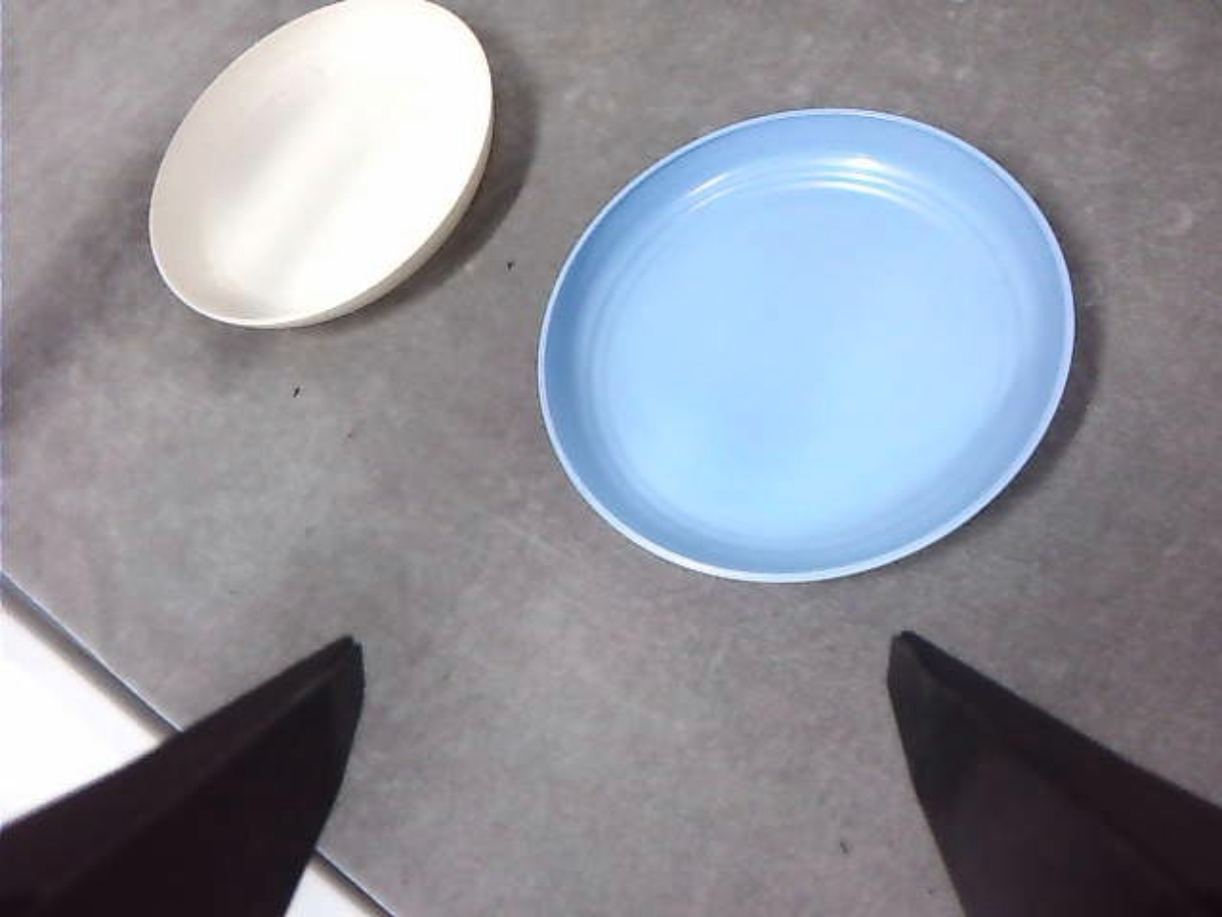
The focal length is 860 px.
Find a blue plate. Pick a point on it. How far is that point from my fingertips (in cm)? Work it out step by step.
Where the fingertips would meet: pixel (633, 663), depth ≈ 12.3 cm
Blue plate: pixel (808, 342), depth ≈ 34.5 cm
Ahead = object depth - fingertip depth = 34.5 - 12.3 = 22.2 cm
Right of the fingertips ≈ 7.2 cm
Down from the fingertips ≈ -7.5 cm
Total distance = √(ahead² + right² + down²) = √(22.2² + 7.2² + (-7.5)²) = 24.5 cm
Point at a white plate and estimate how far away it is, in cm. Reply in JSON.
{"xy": [319, 170], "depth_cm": 46.5}
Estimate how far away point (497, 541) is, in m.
0.360
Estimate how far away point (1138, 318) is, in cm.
31.5
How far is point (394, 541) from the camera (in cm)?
37.5
